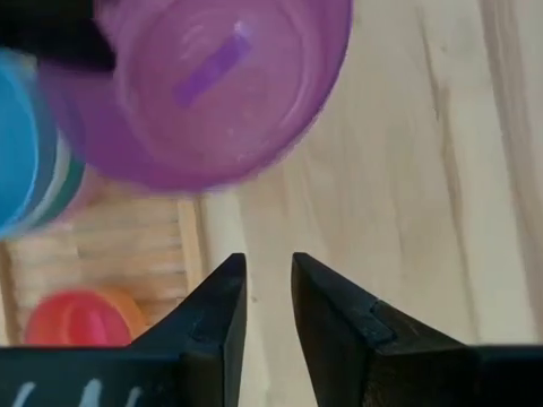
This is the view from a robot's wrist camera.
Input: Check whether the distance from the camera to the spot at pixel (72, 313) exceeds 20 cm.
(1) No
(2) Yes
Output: (2) Yes
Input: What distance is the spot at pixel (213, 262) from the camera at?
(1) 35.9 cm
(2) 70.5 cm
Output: (1) 35.9 cm
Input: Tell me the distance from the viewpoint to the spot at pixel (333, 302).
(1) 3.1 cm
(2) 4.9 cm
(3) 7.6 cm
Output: (3) 7.6 cm
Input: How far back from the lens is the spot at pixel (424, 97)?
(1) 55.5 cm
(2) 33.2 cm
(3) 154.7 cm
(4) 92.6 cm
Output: (2) 33.2 cm
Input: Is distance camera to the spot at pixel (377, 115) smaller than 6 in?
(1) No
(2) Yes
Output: (1) No
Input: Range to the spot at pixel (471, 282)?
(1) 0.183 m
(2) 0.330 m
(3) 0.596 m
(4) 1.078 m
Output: (2) 0.330 m
